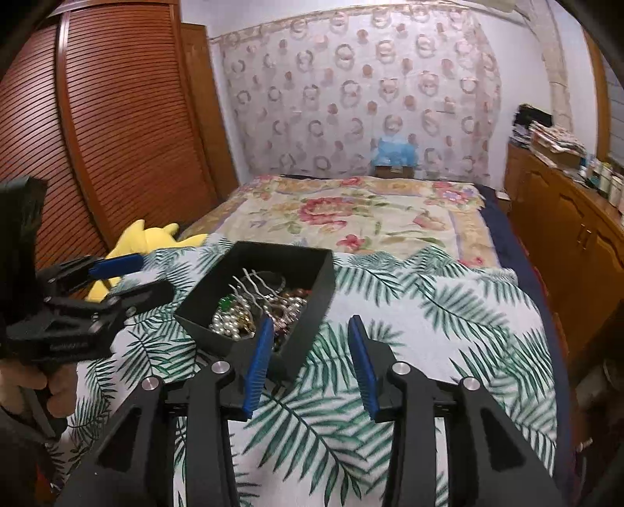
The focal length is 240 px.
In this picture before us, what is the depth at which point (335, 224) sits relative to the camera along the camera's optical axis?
96.9cm

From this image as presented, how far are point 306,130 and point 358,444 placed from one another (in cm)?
211.4

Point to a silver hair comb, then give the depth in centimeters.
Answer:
(254,287), 27.5 centimeters

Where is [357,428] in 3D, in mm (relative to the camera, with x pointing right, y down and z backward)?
(38, 134, -158)

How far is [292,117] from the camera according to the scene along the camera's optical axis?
70.14 inches

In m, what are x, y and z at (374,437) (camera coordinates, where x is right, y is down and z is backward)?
(0.051, 0.138, -0.149)

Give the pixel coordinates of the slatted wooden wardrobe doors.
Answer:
(98, 137)

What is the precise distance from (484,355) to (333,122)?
198.5cm

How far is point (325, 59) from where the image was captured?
1.383 meters

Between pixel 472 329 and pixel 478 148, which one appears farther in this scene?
pixel 478 148

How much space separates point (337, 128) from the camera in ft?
5.742

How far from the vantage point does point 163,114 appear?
850 mm

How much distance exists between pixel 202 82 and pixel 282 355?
7.576 ft

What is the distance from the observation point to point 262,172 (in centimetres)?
221.9

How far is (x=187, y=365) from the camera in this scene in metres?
0.226

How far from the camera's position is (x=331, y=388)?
0.191 m

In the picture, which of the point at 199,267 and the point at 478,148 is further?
the point at 478,148

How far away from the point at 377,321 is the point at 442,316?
0.238 feet

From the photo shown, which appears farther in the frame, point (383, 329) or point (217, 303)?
point (217, 303)
